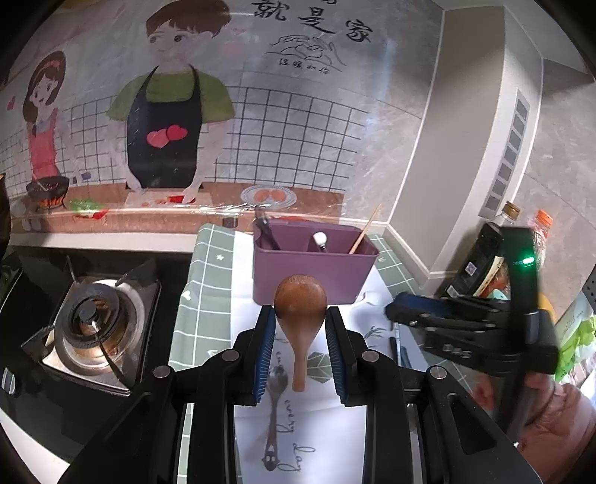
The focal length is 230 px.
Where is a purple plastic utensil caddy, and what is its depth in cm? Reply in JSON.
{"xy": [342, 273], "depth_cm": 34.1}
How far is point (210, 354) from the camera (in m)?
0.261
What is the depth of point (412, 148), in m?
0.457
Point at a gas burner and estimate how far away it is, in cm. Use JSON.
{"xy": [116, 311], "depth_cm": 23.4}
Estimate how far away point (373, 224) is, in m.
0.562
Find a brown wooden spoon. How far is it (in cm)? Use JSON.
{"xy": [301, 298], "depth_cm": 12.2}
